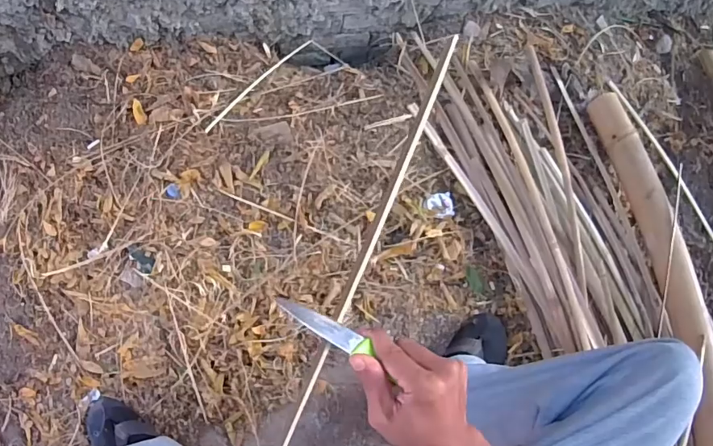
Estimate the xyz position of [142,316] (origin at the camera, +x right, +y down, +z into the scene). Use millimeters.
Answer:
(-363, 164, 789)

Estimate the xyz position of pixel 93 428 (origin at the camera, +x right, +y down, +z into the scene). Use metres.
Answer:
(-0.429, 0.354, 0.706)

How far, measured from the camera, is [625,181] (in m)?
0.932

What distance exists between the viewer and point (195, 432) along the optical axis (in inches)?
29.59

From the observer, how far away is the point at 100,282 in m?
0.788

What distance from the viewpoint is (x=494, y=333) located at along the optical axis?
2.758 feet

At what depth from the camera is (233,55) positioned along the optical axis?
961mm

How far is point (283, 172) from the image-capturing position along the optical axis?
893 mm

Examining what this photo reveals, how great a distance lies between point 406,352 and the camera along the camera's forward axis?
0.410m

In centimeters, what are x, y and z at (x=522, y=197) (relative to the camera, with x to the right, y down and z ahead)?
(31.2, -4.6, 89.5)

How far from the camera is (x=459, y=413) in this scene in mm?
406

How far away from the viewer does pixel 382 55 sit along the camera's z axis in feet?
3.571
